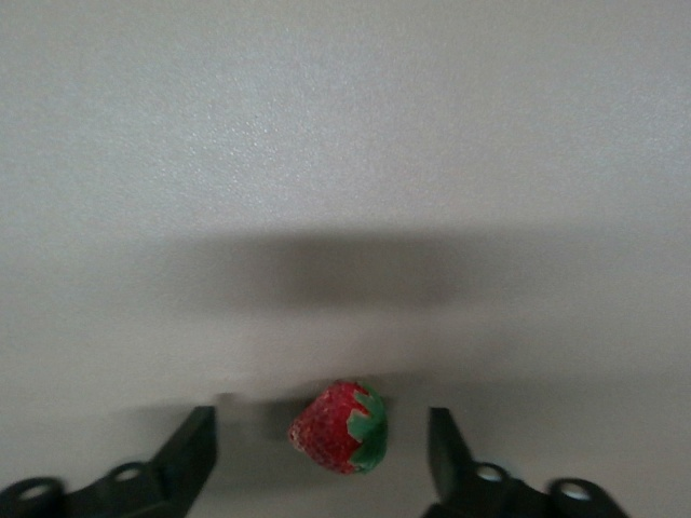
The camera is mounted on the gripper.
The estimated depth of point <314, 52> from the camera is 0.142m.
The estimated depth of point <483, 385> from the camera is 0.163m.
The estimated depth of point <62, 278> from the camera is 0.148m.
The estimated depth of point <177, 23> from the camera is 0.139m.
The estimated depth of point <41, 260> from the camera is 0.147m.
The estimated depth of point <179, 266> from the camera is 0.150m.
